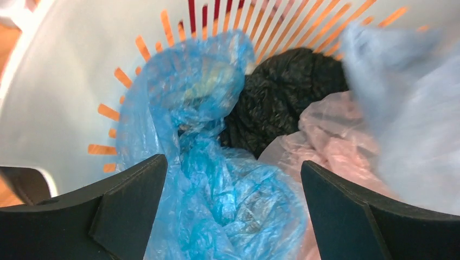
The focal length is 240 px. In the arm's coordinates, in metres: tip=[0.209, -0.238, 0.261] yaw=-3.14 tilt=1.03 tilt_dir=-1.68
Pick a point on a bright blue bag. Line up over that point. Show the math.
Bright blue bag: pixel (217, 189)
Going straight down, the gripper lands at: (216, 163)
Offset right in the picture ≈ 0.001 m
Offset up in the picture ≈ -0.027 m
Picture right, in the arm's axes = (cos(yaw), sin(yaw)) = (cos(-3.14), sin(-3.14)) = (-1.000, -0.002)
Picture up, in the arm's axes = (-sin(yaw), cos(yaw)) = (0.002, -1.000)
Move = offset right × picture right + offset up × picture up = 0.001 × (-1.000, -0.002) + (-0.027) × (0.002, -1.000) = (-0.001, 0.027) m
New position = tip + move = (0.209, -0.238) + (-0.001, 0.027) = (0.208, -0.211) m
Distance to move = √((-0.001)² + 0.027²) = 0.027 m
Lined up to begin with (within 0.02 m)? 0.027 ≥ 0.02, so no
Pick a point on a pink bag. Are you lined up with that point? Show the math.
Pink bag: pixel (331, 141)
Going straight down, the gripper lands at: (216, 163)
Offset right in the picture ≈ 0.140 m
Offset up in the picture ≈ 0.030 m
Picture right, in the arm's axes = (cos(yaw), sin(yaw)) = (cos(-3.14), sin(-3.14)) = (-1.000, -0.002)
Picture up, in the arm's axes = (-sin(yaw), cos(yaw)) = (0.002, -1.000)
Move = offset right × picture right + offset up × picture up = 0.140 × (-1.000, -0.002) + 0.030 × (0.002, -1.000) = (-0.140, -0.030) m
New position = tip + move = (0.209, -0.238) + (-0.140, -0.030) = (0.069, -0.268) m
Distance to move = √((-0.140)² + (-0.030)²) = 0.143 m
Lined up (within 0.02 m)? 0.143 ≥ 0.02, so no
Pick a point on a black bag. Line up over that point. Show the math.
Black bag: pixel (282, 97)
Going straight down, the gripper lands at: (216, 163)
Offset right in the picture ≈ 0.095 m
Offset up in the picture ≈ 0.095 m
Picture right, in the arm's axes = (cos(yaw), sin(yaw)) = (cos(-3.14), sin(-3.14)) = (-1.000, -0.002)
Picture up, in the arm's axes = (-sin(yaw), cos(yaw)) = (0.002, -1.000)
Move = offset right × picture right + offset up × picture up = 0.095 × (-1.000, -0.002) + 0.095 × (0.002, -1.000) = (-0.095, -0.095) m
New position = tip + move = (0.209, -0.238) + (-0.095, -0.095) = (0.114, -0.333) m
Distance to move = √((-0.095)² + (-0.095)²) = 0.134 m
Lined up to begin with (within 0.02 m)? 0.134 ≥ 0.02, so no
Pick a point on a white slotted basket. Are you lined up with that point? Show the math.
White slotted basket: pixel (59, 86)
Going straight down, the gripper lands at: (216, 163)
Offset right in the picture ≈ -0.089 m
Offset up in the picture ≈ 0.032 m
Picture right, in the arm's axes = (cos(yaw), sin(yaw)) = (cos(-3.14), sin(-3.14)) = (-1.000, -0.002)
Picture up, in the arm's axes = (-sin(yaw), cos(yaw)) = (0.002, -1.000)
Move = offset right × picture right + offset up × picture up = -0.089 × (-1.000, -0.002) + 0.032 × (0.002, -1.000) = (0.089, -0.032) m
New position = tip + move = (0.209, -0.238) + (0.089, -0.032) = (0.298, -0.270) m
Distance to move = √(0.089² + (-0.032)²) = 0.095 m
Lined up (within 0.02 m)? 0.095 ≥ 0.02, so no
